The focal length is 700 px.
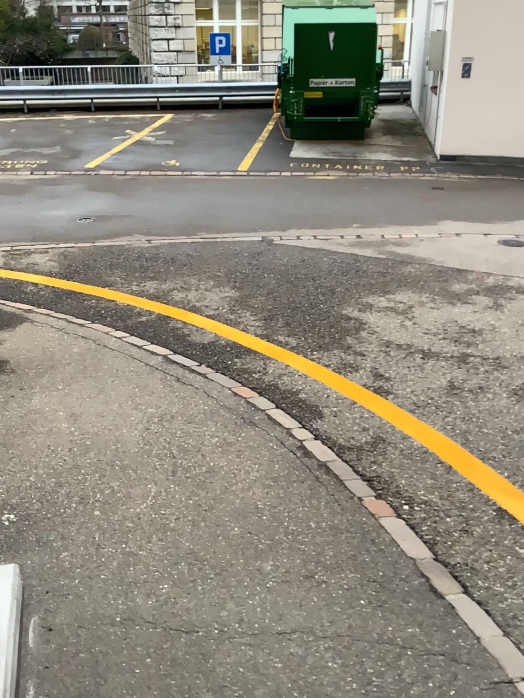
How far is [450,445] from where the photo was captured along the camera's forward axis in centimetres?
355

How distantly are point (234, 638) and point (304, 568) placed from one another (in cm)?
43

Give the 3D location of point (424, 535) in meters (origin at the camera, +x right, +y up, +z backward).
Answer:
(0.67, -0.77, -2.97)

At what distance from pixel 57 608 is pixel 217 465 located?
1.07 meters

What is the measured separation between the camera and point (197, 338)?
4.90 meters

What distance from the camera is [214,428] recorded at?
3.77 meters

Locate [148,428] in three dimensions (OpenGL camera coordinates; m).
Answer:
(-0.60, -0.42, -3.76)

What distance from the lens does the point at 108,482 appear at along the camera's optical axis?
329cm

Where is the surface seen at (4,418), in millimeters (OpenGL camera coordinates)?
(-1392, -376, -3840)

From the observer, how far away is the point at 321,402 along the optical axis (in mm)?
4082

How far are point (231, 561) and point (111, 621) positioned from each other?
0.51 meters

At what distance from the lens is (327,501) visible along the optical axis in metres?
3.18

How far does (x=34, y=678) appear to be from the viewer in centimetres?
231

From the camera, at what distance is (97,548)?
9.41 feet

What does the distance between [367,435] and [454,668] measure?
1.52m

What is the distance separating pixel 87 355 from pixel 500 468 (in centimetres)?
263

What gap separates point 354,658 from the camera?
94.0 inches
